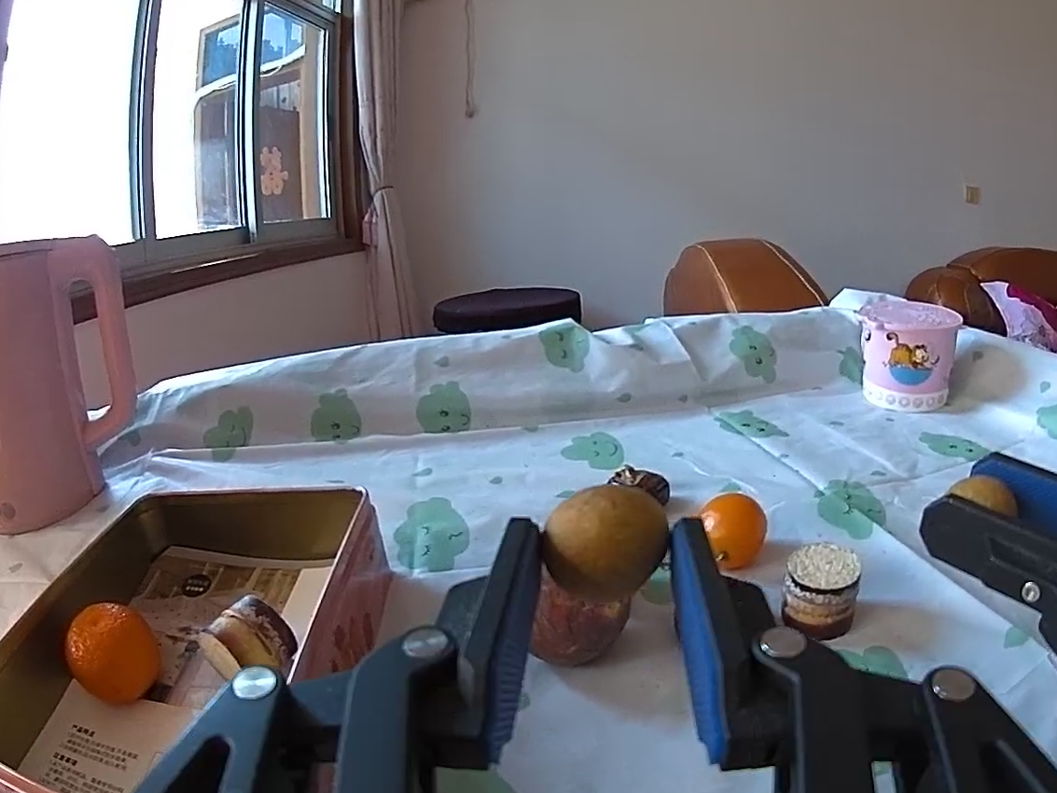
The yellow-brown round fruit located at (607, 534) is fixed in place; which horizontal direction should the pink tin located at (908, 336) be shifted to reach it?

Left.

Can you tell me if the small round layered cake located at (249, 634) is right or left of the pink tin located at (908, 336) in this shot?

Left.

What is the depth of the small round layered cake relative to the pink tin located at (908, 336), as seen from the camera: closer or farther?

Closer.

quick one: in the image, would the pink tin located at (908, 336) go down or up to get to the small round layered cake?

Down.

